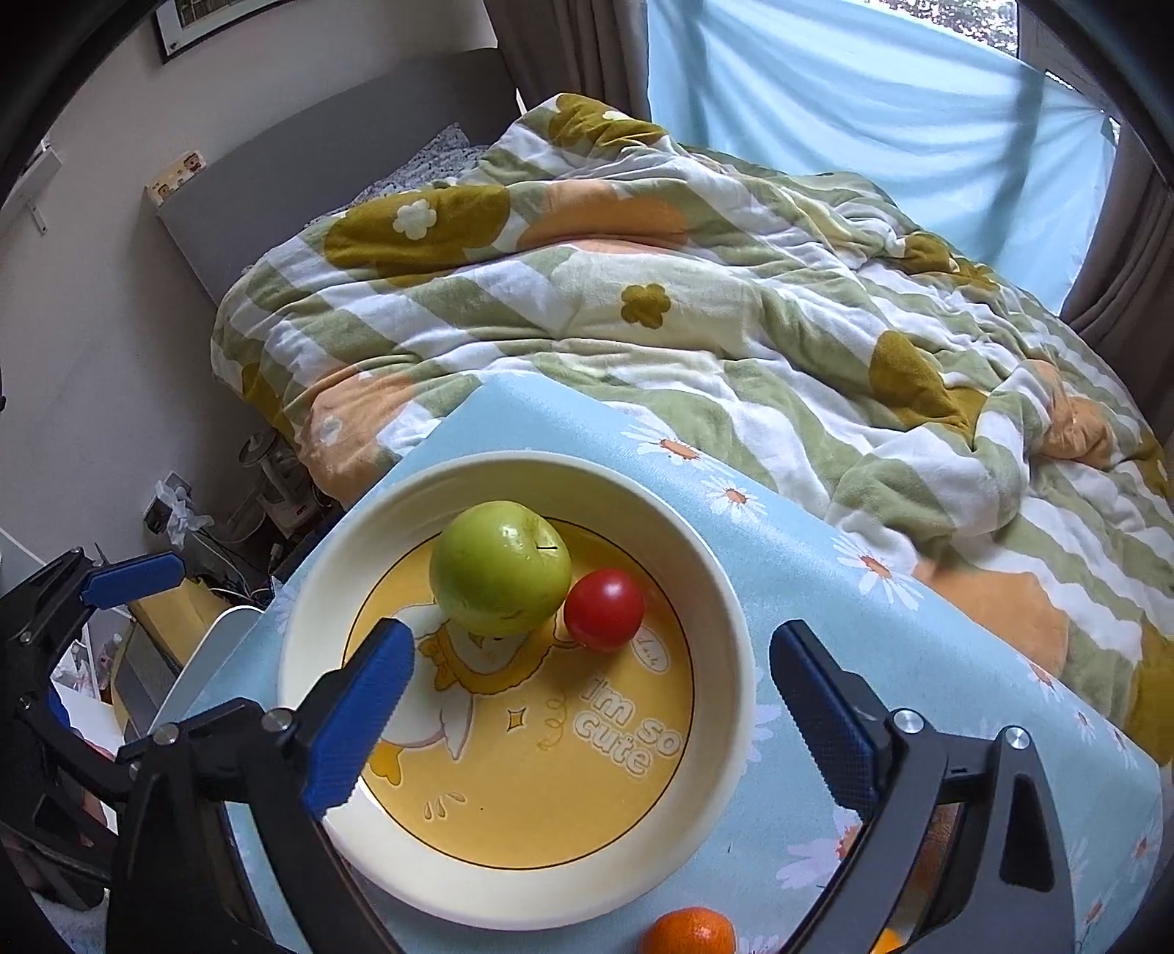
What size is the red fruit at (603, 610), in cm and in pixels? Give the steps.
True size ≈ 3.2 cm
Endpoints: (586, 646), (623, 572)
Size in the image = √((623 − 586)² + (646 − 572)²) = 83 px
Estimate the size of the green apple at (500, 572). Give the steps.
True size ≈ 5.0 cm
Endpoints: (450, 522), (546, 618)
Size in the image = √((546 − 450)² + (618 − 522)²) = 136 px
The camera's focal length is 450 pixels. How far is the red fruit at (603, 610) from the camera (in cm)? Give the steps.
Depth = focal length × true size ÷ size in the image = 450 × 3.2 ÷ 83 = 17.3 cm
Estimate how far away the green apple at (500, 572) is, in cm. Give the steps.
Depth = focal length × true size ÷ size in the image = 450 × 5.0 ÷ 136 = 16.5 cm
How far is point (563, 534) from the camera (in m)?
0.21
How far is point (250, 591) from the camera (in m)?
1.03
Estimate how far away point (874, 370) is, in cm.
44.6
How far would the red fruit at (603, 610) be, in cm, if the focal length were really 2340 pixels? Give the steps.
Depth = focal length × true size ÷ size in the image = 2340 × 3.2 ÷ 83 = 90.2 cm
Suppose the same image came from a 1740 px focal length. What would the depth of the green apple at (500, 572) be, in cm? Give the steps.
Depth = focal length × true size ÷ size in the image = 1740 × 5.0 ÷ 136 = 64.0 cm
